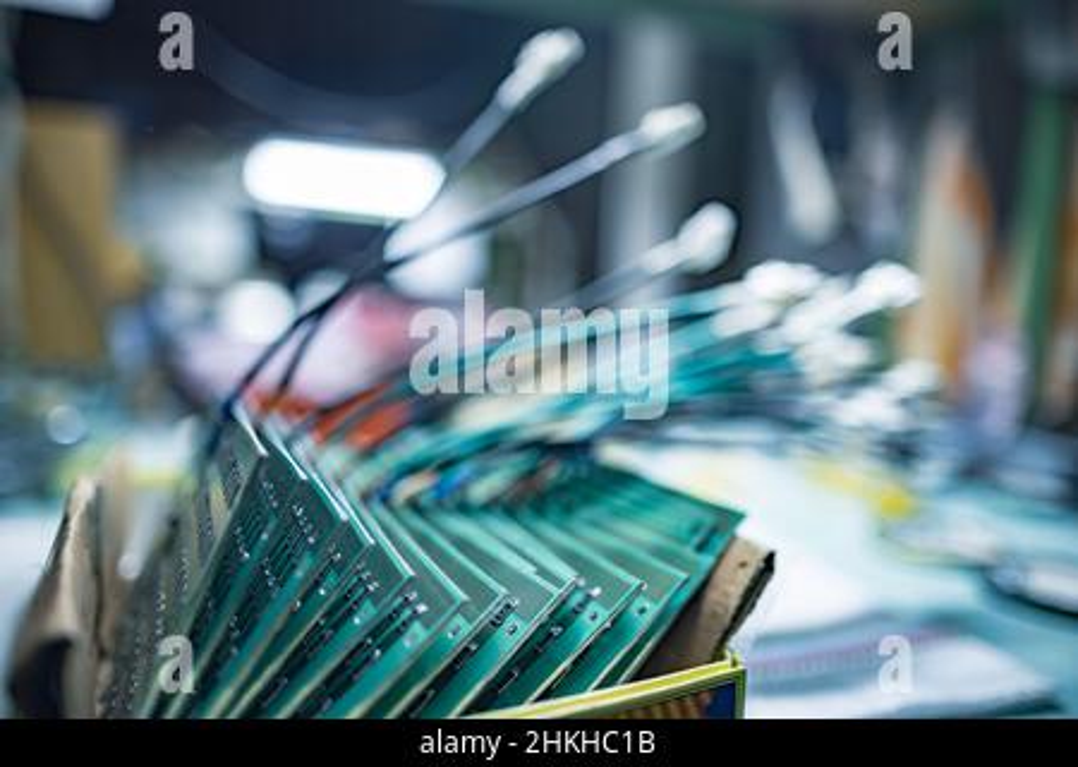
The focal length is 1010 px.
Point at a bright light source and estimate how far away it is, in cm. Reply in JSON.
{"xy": [341, 178], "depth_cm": 181.7}
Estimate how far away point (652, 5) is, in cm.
176.2
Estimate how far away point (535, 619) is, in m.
0.33
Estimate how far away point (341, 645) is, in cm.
30.9
